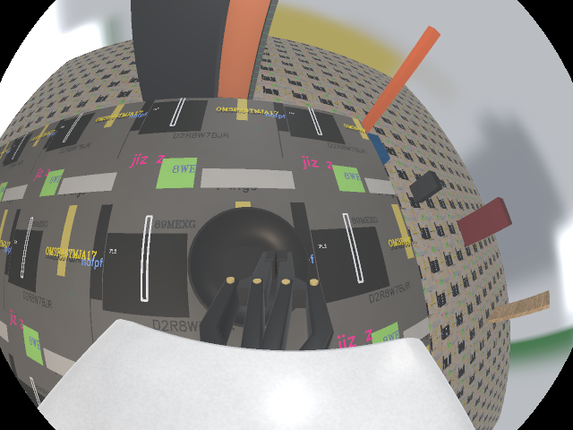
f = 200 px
Measured from the camera, the spot at pixel 325,289 is 233 millimetres away.
The depth of the bowl seen at 241,253 is 222 millimetres.
Seen from the camera, of the spot at pixel 243,145 and the spot at pixel 219,202 the further one is the spot at pixel 243,145.
Looking at the spot at pixel 202,141 and the spot at pixel 170,205, the camera sits closer to the spot at pixel 170,205.
Measured from the camera, the spot at pixel 259,65 is 1209 millimetres away.
In camera coordinates, the spot at pixel 199,142 has a depth of 276 millimetres.
